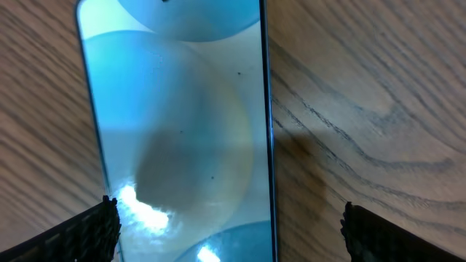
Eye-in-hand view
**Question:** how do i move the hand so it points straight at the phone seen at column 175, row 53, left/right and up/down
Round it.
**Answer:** Before approaching the phone, the arm must first move 2 cm left and 6 cm up.

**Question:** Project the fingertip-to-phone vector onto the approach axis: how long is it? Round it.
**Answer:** In the pointing direction, the distance still to close between the jaws and the phone is 3 cm.

